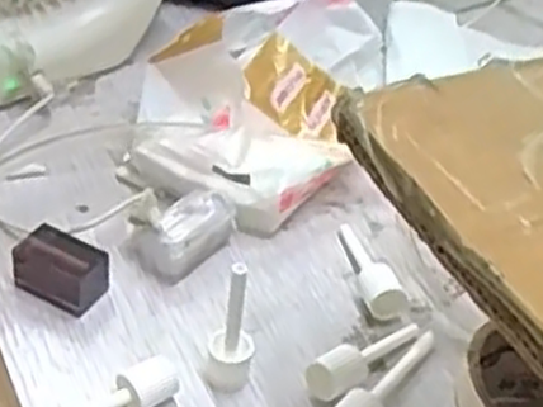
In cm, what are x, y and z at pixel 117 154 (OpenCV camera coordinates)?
(-8.3, -2.7, 53.3)

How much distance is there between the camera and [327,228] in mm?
513

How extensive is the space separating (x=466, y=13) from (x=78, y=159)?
0.309 metres

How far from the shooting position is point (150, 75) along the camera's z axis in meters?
0.545

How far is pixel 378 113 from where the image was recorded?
342mm

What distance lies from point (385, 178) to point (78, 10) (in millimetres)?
325

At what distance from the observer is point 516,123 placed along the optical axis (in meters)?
0.349

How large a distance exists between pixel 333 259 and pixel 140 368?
12.8cm

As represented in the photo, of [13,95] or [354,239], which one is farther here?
[13,95]

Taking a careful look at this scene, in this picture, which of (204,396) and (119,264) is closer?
(204,396)

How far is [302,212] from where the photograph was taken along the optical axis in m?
0.518

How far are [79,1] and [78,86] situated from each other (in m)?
0.054

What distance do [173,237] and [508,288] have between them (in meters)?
0.212

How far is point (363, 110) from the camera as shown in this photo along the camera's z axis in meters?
0.341

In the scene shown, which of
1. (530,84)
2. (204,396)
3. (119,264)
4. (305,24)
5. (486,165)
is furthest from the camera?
(305,24)

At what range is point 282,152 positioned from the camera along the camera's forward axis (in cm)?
50.2

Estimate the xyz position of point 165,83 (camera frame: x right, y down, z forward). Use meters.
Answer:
(-0.058, -0.066, 0.539)

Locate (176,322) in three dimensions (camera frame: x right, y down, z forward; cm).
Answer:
(-4.3, 5.5, 45.3)

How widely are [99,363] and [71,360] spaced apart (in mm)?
12

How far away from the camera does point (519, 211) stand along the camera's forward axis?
0.311 m

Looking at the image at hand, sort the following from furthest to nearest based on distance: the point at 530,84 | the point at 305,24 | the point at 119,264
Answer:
the point at 305,24
the point at 119,264
the point at 530,84

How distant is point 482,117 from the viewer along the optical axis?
351mm

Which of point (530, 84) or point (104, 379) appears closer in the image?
point (530, 84)
